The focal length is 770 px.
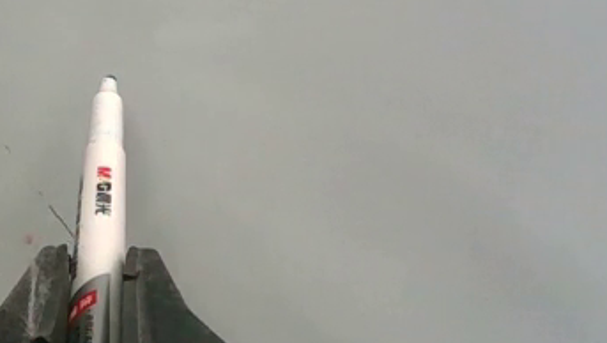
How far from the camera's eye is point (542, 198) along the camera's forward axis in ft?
0.72

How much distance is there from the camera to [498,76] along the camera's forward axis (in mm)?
206

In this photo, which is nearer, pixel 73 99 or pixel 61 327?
pixel 61 327

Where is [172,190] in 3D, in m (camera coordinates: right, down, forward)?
(-0.040, 0.006, 0.230)

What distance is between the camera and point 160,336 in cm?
9.4

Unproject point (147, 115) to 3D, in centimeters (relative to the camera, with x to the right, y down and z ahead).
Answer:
(-4.5, -1.6, 21.9)

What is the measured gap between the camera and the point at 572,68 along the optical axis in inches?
7.98

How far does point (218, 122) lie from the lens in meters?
0.22

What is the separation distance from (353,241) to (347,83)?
0.05 meters

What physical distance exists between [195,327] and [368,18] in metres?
0.12

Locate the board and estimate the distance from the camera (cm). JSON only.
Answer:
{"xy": [452, 186], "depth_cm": 22.0}

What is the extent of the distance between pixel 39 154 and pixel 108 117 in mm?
64

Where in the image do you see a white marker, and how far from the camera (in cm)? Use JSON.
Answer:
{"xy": [99, 186], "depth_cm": 15.3}

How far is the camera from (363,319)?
0.24 meters

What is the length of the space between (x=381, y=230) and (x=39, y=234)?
0.11 m

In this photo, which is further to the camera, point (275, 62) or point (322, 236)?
point (322, 236)

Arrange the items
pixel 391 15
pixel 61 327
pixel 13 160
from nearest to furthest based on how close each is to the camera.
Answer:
pixel 61 327 < pixel 391 15 < pixel 13 160

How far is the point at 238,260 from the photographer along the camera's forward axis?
0.24 meters

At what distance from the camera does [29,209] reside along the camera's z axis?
9.25 inches
